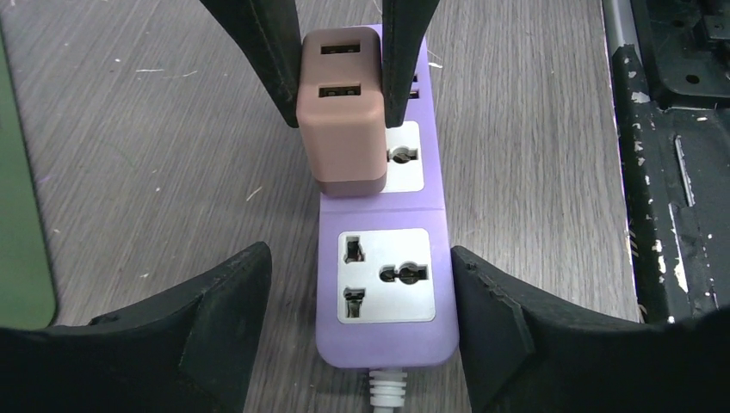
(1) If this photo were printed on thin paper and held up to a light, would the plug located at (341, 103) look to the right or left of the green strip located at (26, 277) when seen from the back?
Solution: left
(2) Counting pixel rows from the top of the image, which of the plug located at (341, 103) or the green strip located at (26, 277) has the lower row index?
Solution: the plug
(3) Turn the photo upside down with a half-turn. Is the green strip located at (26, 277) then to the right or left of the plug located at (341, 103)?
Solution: right
